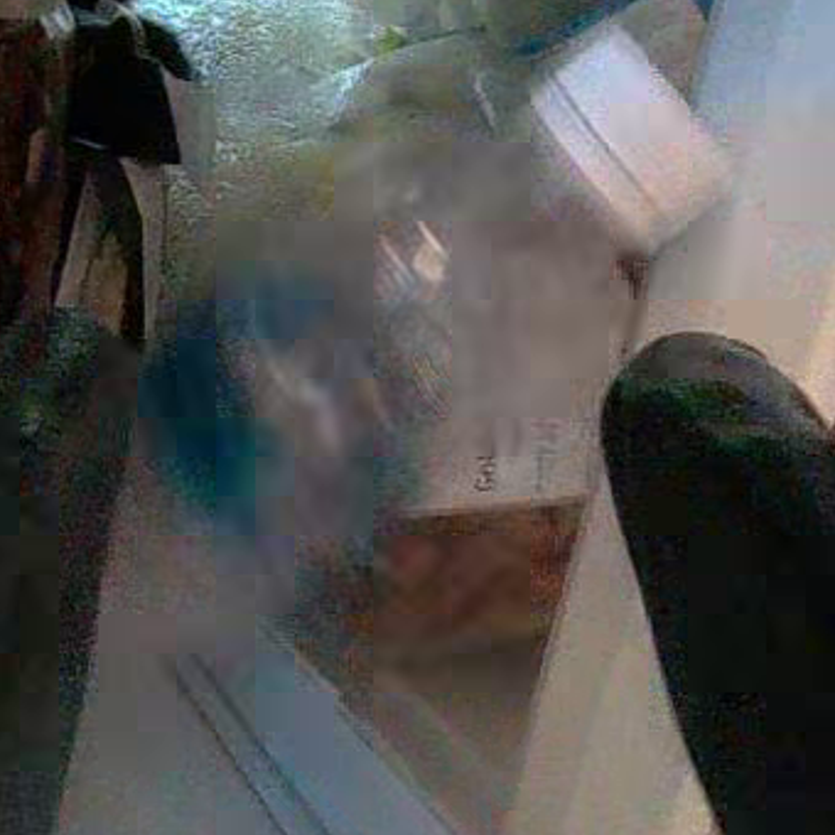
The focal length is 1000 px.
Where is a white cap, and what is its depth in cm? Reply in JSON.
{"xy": [629, 143], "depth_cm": 15.3}
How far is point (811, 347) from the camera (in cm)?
14.3
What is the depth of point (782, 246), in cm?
14.7
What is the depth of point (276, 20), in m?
0.385
